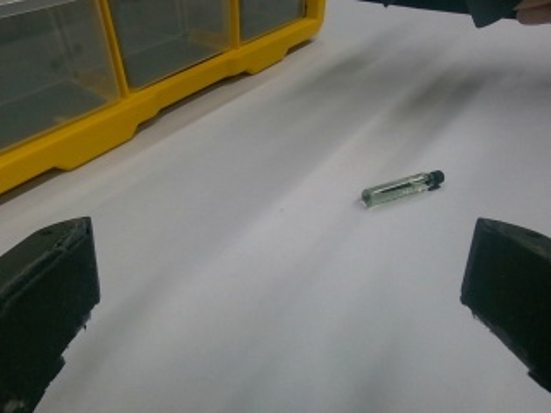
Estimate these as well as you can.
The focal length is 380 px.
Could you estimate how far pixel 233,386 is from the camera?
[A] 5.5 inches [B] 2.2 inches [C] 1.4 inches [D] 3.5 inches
A
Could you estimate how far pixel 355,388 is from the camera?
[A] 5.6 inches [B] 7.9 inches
A
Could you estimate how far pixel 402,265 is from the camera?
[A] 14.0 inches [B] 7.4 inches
B
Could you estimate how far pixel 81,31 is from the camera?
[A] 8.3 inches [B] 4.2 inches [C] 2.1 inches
A
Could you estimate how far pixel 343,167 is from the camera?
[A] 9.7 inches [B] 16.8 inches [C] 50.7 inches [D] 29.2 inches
A
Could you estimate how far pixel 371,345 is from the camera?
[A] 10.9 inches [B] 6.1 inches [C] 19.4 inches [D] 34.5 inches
B
